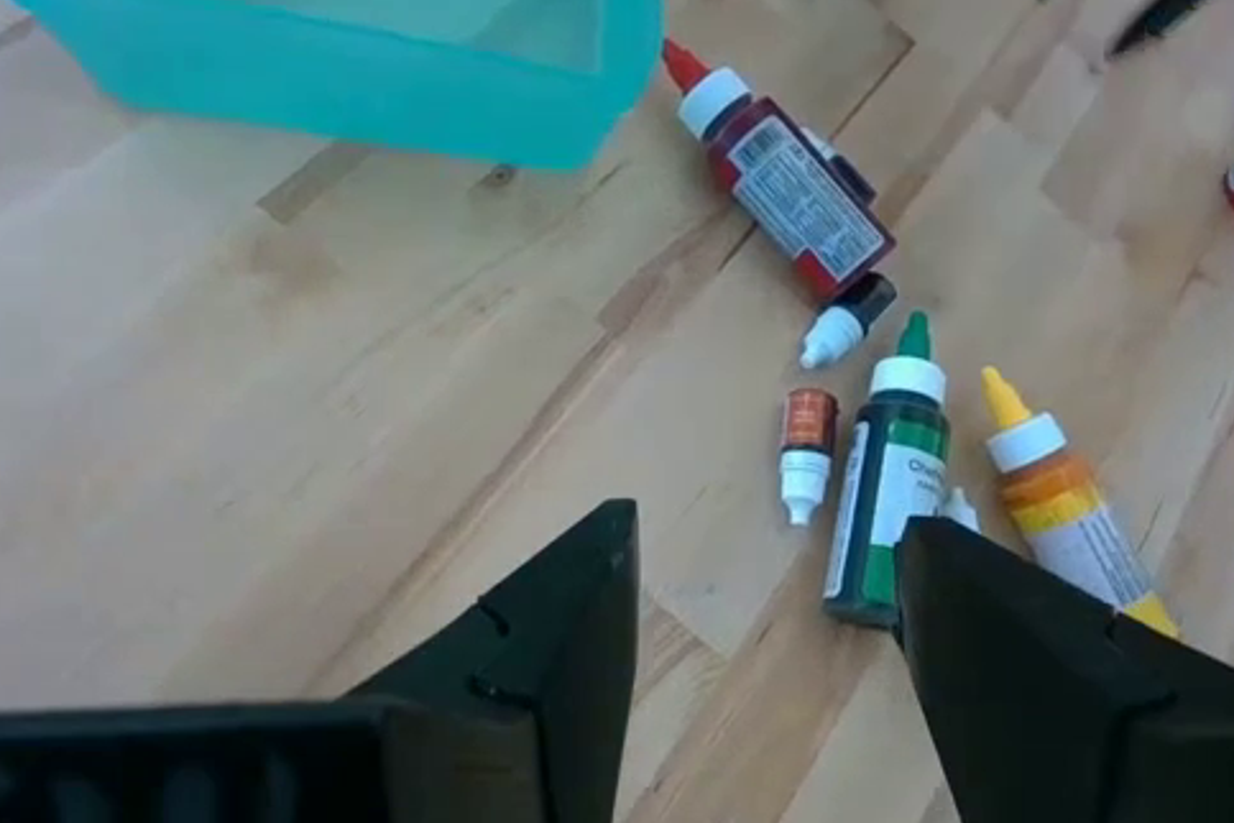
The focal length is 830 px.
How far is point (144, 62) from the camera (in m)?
0.243
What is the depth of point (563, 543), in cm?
9.0
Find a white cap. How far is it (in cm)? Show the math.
Position in the image: (721, 90)
Edges: (685, 122), (737, 76)
Span in the image = √((737 − 685)² + (122 − 76)²) = 69 px
Physical span ≈ 2.6 cm
Distance = focal length × physical span ÷ span in the image = 830 × 2.6 ÷ 69 = 31.3 cm
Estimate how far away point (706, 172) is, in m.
0.329
